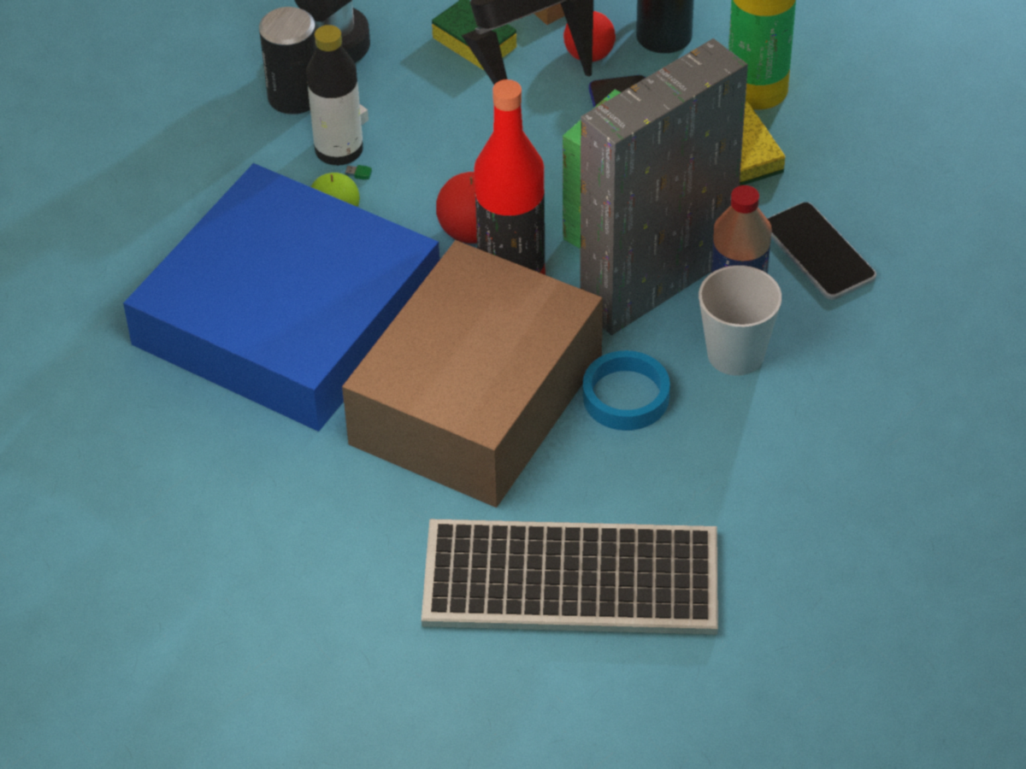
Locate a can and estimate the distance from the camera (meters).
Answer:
(287, 57), 3.029 meters

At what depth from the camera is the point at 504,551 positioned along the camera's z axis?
8.702ft

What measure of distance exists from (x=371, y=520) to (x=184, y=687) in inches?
10.84

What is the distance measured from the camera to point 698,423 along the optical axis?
278.1 cm

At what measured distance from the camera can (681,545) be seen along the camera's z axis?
265.3 centimetres

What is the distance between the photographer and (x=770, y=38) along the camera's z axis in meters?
3.010

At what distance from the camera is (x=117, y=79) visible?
10.340 feet

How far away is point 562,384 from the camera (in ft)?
9.041

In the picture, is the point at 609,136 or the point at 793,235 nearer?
the point at 609,136

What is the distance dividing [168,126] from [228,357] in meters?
0.443

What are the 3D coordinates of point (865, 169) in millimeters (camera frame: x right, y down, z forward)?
(417, -254, 3028)

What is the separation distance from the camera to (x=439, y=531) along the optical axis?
2670 mm

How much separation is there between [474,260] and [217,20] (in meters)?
0.617

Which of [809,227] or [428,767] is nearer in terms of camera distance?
[428,767]

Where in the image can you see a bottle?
(334, 100)

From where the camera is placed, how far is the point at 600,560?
2.642 metres

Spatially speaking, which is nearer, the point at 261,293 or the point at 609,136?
the point at 609,136

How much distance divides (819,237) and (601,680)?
65.7cm

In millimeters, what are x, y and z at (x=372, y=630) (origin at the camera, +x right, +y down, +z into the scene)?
(-144, 251, 2612)
